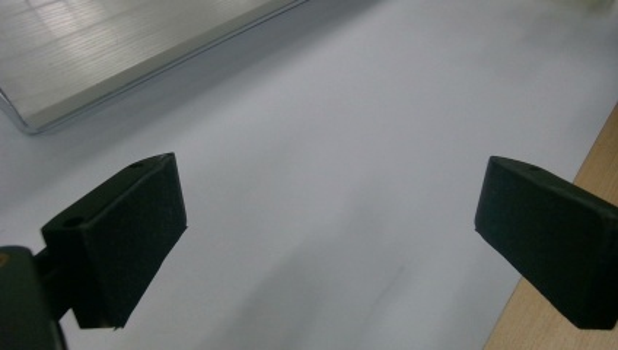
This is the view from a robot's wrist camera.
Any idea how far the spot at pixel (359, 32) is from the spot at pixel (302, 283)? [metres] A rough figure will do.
Around 0.21 metres.
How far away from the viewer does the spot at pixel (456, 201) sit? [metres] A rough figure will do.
It's about 0.18 metres away.
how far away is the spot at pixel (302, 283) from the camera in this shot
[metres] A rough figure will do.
It's roughly 0.15 metres from the lens.
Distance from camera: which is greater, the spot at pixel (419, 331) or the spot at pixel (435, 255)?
The spot at pixel (435, 255) is the more distant one.
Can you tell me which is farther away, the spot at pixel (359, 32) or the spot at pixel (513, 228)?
The spot at pixel (359, 32), by depth.
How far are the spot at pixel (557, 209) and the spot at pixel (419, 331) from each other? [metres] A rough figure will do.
Approximately 0.10 metres.
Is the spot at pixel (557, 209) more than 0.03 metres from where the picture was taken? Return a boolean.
True
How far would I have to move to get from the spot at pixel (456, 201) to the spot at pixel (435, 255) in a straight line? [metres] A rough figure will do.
Best guess: 0.04 metres.
